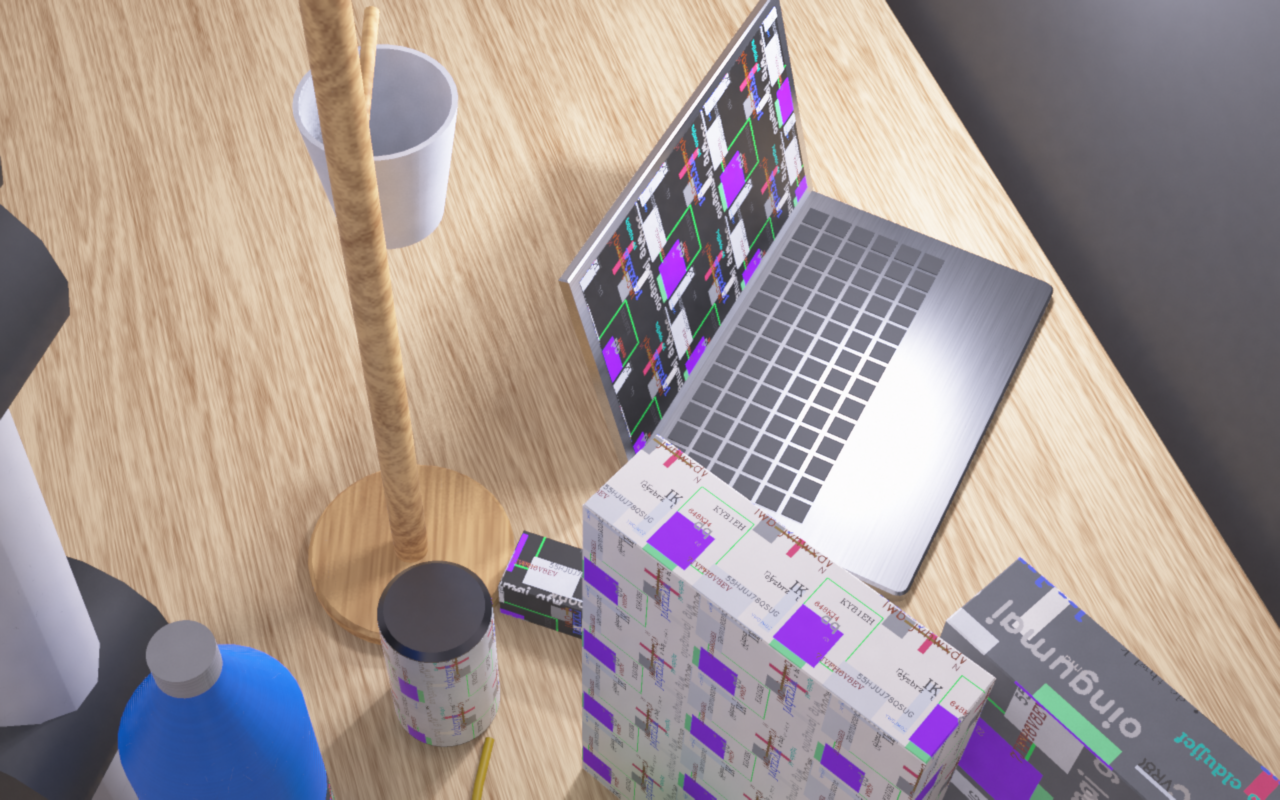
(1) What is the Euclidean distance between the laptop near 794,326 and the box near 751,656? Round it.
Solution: 49 cm
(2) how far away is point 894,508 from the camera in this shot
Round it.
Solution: 114 cm
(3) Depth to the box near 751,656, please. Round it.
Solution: 77 cm
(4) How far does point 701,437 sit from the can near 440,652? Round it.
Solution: 29 cm
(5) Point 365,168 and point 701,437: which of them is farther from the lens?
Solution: point 701,437
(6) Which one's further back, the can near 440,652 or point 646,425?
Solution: point 646,425
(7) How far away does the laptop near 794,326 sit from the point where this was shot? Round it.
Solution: 123 cm
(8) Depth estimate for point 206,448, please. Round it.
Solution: 117 cm
